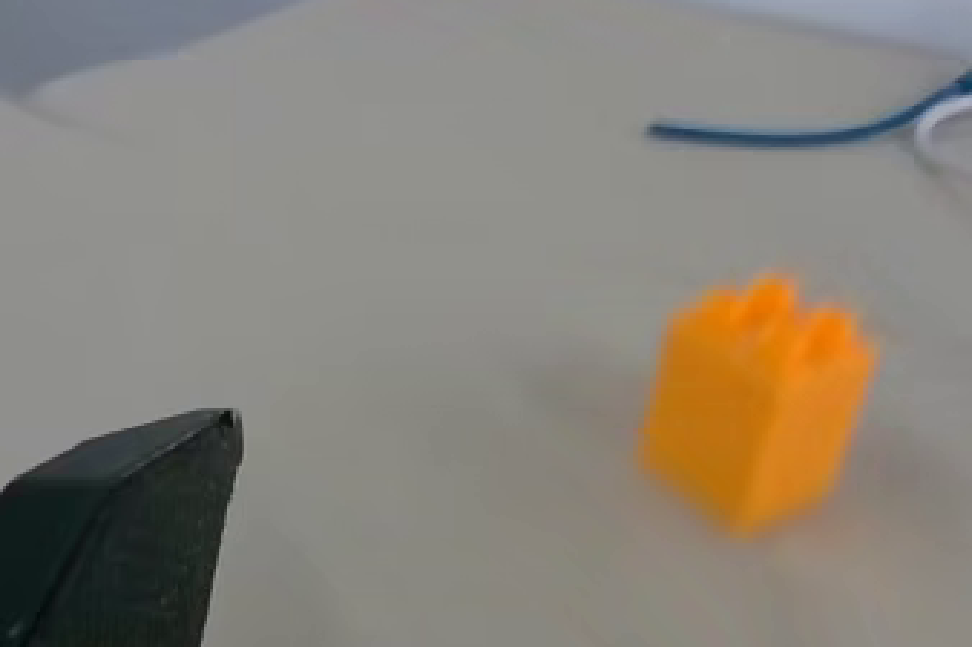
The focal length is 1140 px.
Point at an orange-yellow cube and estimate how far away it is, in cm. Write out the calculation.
Position in the image: (757, 401)
Edge pixels: (712, 523), (792, 283)
Size in the image = √((792 - 712)² + (523 - 283)²) = 253 px
Real size ≈ 5.4 cm
Distance = focal length × real size / size in the image = 1140 × 5.4 / 253 = 24.3 cm
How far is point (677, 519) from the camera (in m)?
0.23
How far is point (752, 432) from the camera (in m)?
0.23
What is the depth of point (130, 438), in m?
0.09
